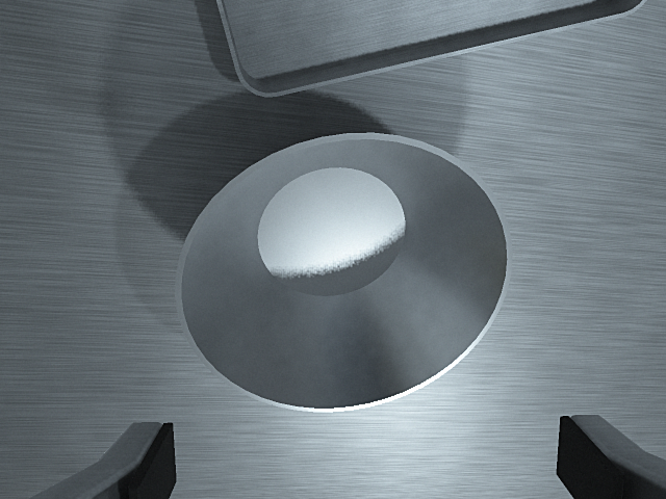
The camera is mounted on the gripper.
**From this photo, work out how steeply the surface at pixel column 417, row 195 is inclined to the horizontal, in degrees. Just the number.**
54

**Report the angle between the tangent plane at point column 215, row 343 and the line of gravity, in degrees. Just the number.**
32

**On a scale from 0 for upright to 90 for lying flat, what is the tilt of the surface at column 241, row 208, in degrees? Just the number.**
35

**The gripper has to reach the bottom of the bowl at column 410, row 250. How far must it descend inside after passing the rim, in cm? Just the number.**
6.2

